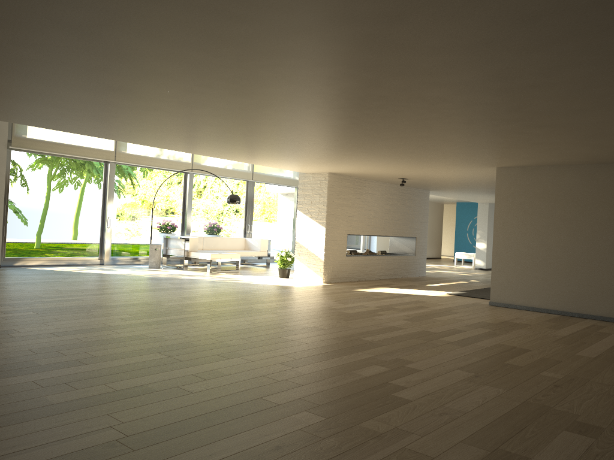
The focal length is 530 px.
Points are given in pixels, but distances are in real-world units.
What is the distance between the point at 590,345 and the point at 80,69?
489 cm

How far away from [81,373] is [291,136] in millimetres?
3413

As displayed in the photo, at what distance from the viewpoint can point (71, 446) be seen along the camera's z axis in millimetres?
2201

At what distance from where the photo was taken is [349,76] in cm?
346

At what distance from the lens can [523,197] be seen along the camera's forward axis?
23.8 feet

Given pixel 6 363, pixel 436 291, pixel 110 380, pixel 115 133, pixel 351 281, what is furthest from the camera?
pixel 351 281

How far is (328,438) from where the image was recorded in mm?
2431

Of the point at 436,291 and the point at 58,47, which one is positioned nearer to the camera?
the point at 58,47

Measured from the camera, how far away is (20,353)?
3617 millimetres

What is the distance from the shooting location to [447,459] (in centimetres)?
226

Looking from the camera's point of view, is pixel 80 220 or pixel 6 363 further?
pixel 80 220

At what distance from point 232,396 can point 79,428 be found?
0.83 metres

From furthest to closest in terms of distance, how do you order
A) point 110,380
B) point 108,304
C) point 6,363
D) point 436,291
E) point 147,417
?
point 436,291 → point 108,304 → point 6,363 → point 110,380 → point 147,417

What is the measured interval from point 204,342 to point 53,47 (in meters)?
2.37

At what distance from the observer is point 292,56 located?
310cm

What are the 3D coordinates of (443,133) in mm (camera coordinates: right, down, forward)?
(1335, -881, 5205)

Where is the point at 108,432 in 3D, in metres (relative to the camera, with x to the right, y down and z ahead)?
(-0.88, 0.93, 2.37)

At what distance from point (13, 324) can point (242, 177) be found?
890cm

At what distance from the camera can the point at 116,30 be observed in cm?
282

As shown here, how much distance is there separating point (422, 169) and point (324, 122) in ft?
12.0

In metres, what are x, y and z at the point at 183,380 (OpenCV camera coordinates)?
(-0.74, 0.95, 3.20)

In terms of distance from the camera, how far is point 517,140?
5382 millimetres

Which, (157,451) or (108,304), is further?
(108,304)
